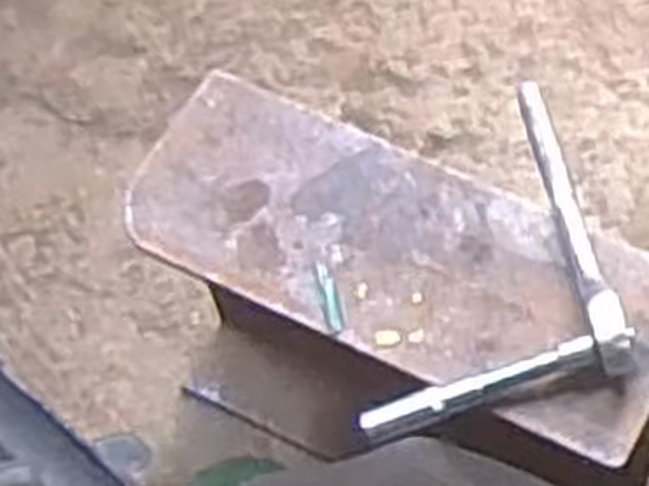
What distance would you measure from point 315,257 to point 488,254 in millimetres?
97

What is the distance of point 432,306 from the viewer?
0.694 m

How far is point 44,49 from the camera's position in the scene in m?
1.135

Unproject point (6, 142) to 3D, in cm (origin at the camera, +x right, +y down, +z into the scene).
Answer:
(-26.3, -8.2, 110.4)

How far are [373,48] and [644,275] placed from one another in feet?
1.521

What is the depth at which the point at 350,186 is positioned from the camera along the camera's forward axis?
739mm

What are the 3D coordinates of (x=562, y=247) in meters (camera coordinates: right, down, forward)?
(0.134, 0.002, 0.699)

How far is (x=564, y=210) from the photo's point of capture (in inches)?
27.80

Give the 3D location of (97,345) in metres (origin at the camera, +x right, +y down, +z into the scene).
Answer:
(-0.172, 0.079, 0.992)

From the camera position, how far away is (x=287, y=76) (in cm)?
109.2

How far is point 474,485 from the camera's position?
0.318 m

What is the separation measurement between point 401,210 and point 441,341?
8.5cm

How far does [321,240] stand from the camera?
72.0cm

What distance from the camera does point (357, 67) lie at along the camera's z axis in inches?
42.66

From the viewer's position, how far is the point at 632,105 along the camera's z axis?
3.389 feet
